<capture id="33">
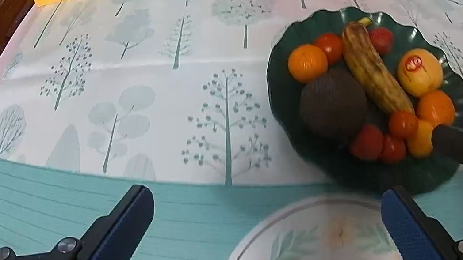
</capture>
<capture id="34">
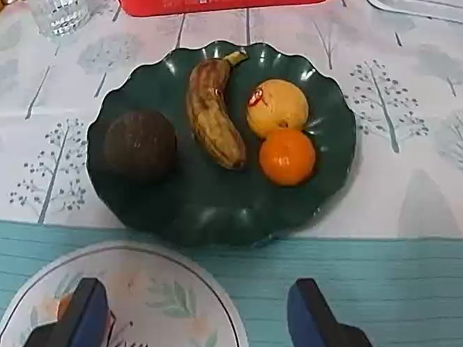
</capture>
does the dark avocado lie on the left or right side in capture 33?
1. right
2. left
1

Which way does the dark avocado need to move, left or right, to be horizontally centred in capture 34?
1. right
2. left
1

